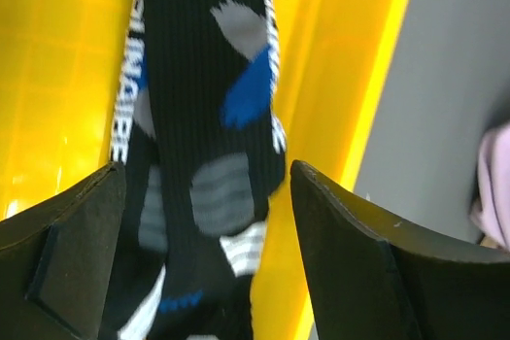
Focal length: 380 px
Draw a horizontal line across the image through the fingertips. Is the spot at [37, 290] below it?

Yes.

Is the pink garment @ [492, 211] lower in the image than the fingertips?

Yes.

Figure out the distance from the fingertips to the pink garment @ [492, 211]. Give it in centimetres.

Something like 42.8 cm.

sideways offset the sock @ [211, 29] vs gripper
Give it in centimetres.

Close to 0.2 cm right.

